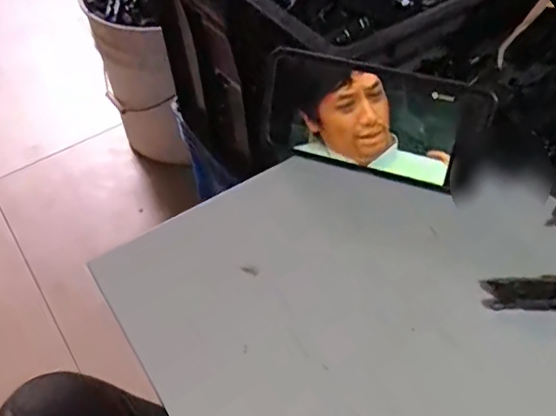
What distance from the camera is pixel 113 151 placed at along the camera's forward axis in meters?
1.30

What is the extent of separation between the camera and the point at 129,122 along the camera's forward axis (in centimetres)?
116.2

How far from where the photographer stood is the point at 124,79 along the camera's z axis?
1.11 metres

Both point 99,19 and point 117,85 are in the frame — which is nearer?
point 99,19

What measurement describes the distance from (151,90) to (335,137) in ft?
2.35

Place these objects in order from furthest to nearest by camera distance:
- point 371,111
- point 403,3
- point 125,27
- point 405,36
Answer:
point 125,27 > point 403,3 > point 405,36 > point 371,111

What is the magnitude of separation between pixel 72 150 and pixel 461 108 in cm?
109.4

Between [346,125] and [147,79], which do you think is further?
[147,79]

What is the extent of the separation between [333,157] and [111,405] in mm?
303

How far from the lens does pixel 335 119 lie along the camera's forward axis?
438mm

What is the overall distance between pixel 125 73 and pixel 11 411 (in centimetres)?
76.0

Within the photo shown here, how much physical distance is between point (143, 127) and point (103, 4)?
24.6cm

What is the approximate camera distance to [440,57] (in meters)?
0.47

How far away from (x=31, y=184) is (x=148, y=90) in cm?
44.1

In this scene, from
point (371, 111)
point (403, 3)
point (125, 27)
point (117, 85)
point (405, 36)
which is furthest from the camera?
point (117, 85)

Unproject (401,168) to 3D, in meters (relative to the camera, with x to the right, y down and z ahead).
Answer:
(0.092, -0.030, 0.431)

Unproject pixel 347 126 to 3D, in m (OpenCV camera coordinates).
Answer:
(0.052, -0.062, 0.436)

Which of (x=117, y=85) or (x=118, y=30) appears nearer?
(x=118, y=30)

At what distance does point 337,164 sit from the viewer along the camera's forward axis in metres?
0.44

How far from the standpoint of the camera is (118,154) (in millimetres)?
1304

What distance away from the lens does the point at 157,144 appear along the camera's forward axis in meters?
1.24

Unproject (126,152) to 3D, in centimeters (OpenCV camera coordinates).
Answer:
(-33.7, -12.3, 128.3)

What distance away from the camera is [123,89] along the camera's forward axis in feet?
3.70
